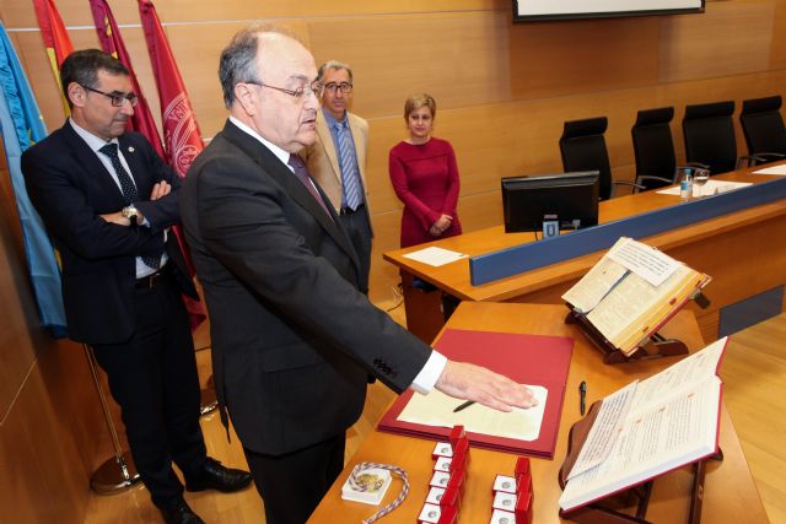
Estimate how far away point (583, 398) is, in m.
1.196
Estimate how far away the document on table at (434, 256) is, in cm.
263.5
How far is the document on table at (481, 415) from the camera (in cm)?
117.0
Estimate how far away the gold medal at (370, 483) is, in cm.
100.5
